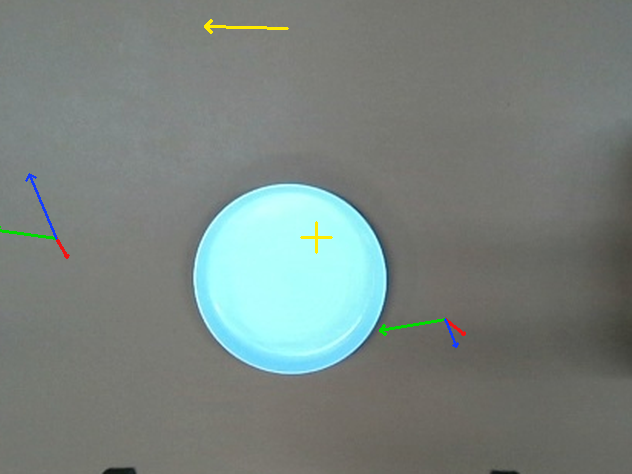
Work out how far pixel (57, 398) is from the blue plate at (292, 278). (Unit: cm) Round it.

approximately 28 cm

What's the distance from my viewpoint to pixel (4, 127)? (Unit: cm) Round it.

approximately 60 cm

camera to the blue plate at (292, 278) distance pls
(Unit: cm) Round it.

approximately 59 cm

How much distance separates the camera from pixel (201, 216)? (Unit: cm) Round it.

approximately 59 cm

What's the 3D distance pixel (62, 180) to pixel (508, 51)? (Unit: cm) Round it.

approximately 45 cm

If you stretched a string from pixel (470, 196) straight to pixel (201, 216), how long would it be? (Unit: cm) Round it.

approximately 26 cm

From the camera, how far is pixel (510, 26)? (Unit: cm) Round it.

approximately 56 cm

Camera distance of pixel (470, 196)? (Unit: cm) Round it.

approximately 58 cm

